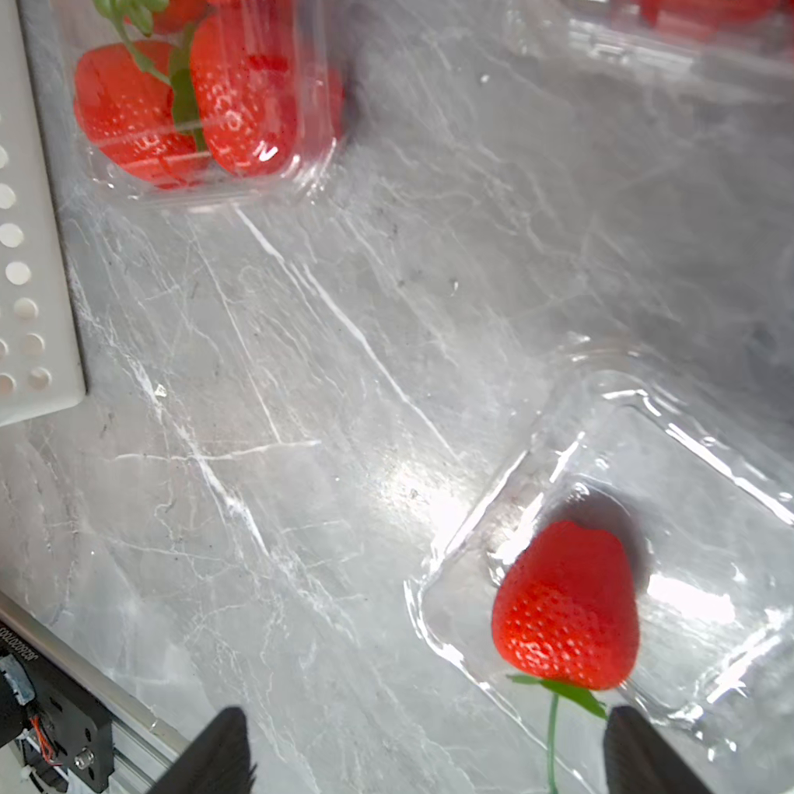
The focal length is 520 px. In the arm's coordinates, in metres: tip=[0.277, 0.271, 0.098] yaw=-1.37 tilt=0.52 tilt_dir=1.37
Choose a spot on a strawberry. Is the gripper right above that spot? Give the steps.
Strawberry: pixel (564, 625)
Spot straight below the gripper: (524, 589)
Offset right in the picture ≈ 0.012 m
Offset up in the picture ≈ -0.007 m
Picture right, in the arm's axes = (cos(yaw), sin(yaw)) = (cos(-1.37), sin(-1.37)) = (0.199, -0.980)
Picture up, in the arm's axes = (-sin(yaw), cos(yaw)) = (0.980, 0.199)
Move = offset right × picture right + offset up × picture up = 0.012 × (0.199, -0.980) + (-0.007) × (0.980, 0.199) = (-0.004, -0.013) m
Target = tip + move = (0.277, 0.271) + (-0.004, -0.013) = (0.273, 0.258) m
Distance to move = √((-0.004)² + (-0.013)²) = 0.014 m
Lined up (within 0.02 m)? 0.014 < 0.02, so yes
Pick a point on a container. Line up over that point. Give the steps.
Container: pixel (202, 68)
Spot straight below the gripper: (524, 589)
Offset right in the picture ≈ -0.091 m
Offset up in the picture ≈ 0.125 m
Picture right, in the arm's axes = (cos(yaw), sin(yaw)) = (cos(-1.37), sin(-1.37)) = (0.199, -0.980)
Picture up, in the arm's axes = (-sin(yaw), cos(yaw)) = (0.980, 0.199)
Move = offset right × picture right + offset up × picture up = -0.091 × (0.199, -0.980) + 0.125 × (0.980, 0.199) = (0.104, 0.114) m
Target = tip + move = (0.277, 0.271) + (0.104, 0.114) = (0.381, 0.385) m
Distance to move = √(0.104² + 0.114²) = 0.154 m
Lined up to begin with (within 0.02 m)? 0.154 ≥ 0.02, so no
